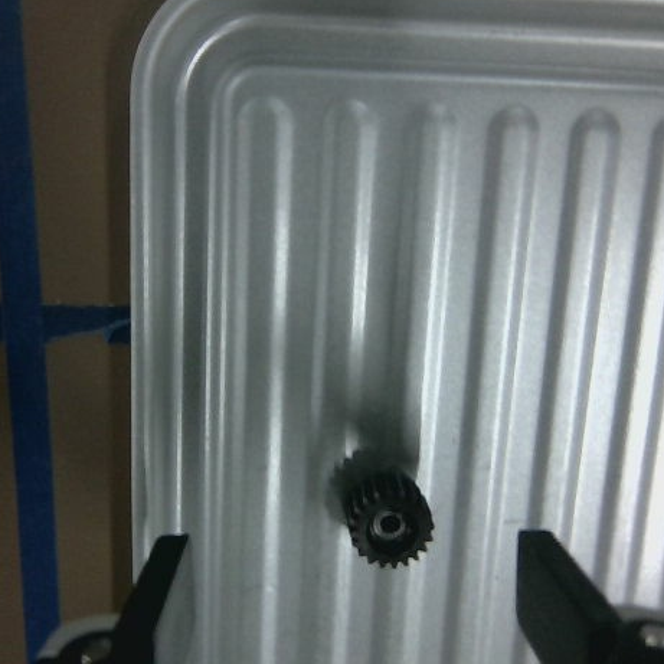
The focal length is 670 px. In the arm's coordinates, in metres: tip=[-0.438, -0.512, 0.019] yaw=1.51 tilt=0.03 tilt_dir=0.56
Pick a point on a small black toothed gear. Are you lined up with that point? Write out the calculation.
Small black toothed gear: at (388, 513)
Spot straight below the gripper: (349, 545)
Error right in the picture: about 0.009 m
Error up in the picture: about 0.009 m
Picture right, in the arm's axes = (cos(yaw), sin(yaw)) = (cos(1.51), sin(1.51)) = (0.061, 0.998)
Picture up, in the arm's axes = (-sin(yaw), cos(yaw)) = (-0.998, 0.061)
Move = error right * picture right + error up * picture up = 0.009 * (0.061, 0.998) + 0.009 * (-0.998, 0.061) = (-0.008, 0.010) m
New position = tip + move = (-0.438, -0.512) + (-0.008, 0.010) = (-0.446, -0.502) m
Distance to move = sqrt((-0.008)^2 + 0.010^2) = 0.013 m
Lined up (within 0.02 m)? 0.013 < 0.02, so yes
